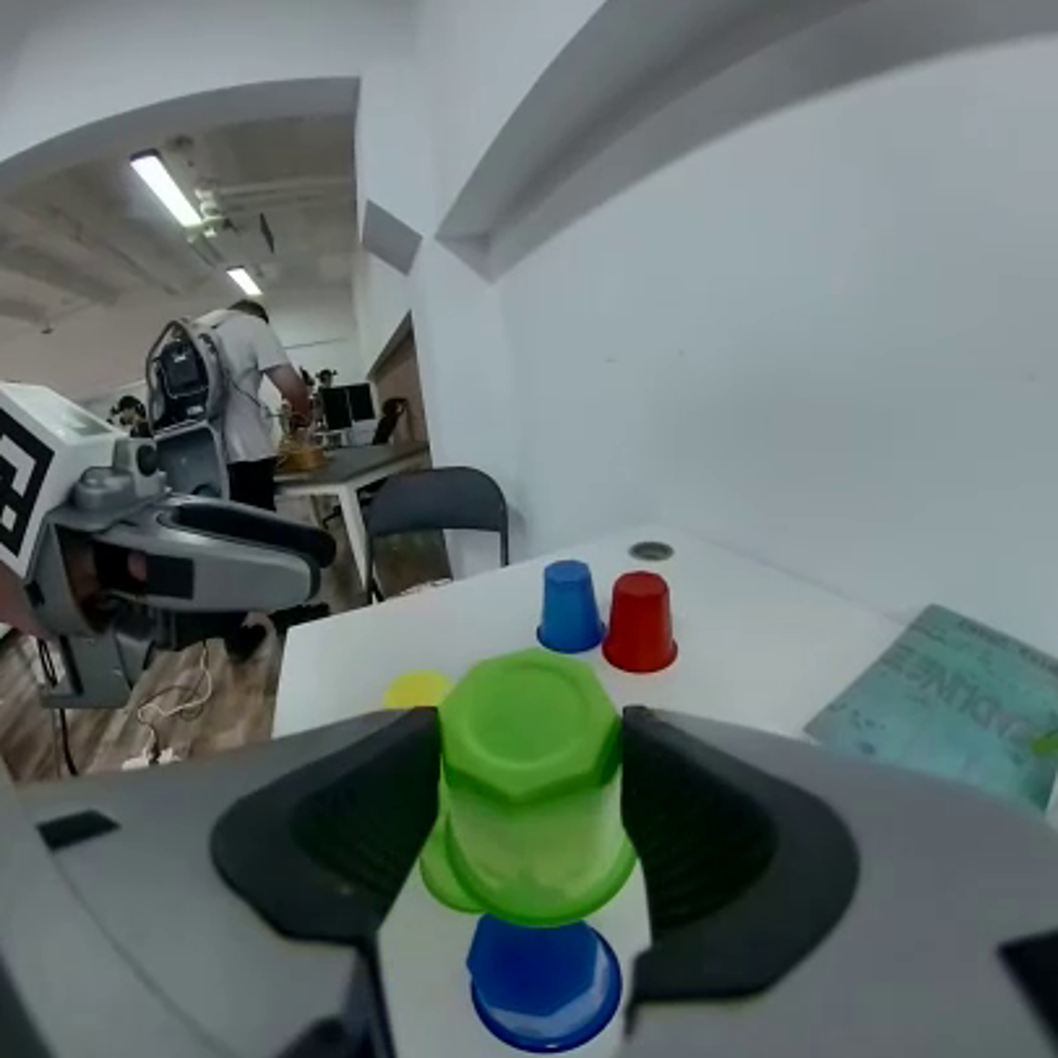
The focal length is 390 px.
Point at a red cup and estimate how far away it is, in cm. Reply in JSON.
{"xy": [642, 637], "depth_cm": 33.7}
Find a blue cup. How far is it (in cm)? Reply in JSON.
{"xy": [566, 629], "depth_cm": 37.9}
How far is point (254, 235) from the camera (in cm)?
289.5
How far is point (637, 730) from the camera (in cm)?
8.4
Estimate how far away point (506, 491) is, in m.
1.316
